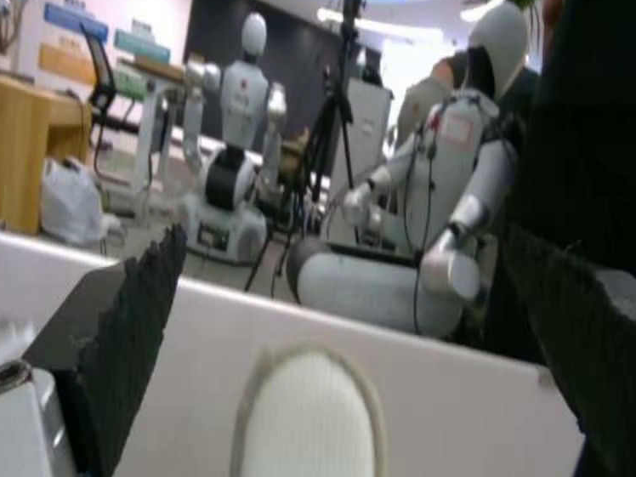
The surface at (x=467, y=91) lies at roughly 49.9 inches from the camera.
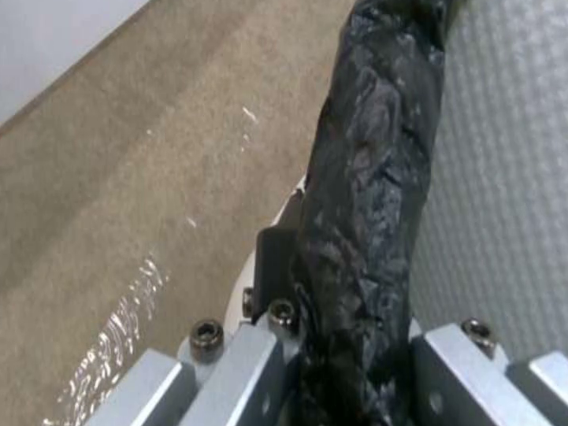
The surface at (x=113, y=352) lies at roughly 17.7 inches from the camera.
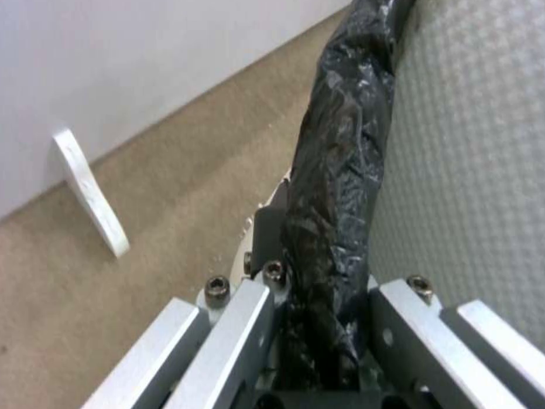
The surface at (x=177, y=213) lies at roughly 21.3 inches from the camera.
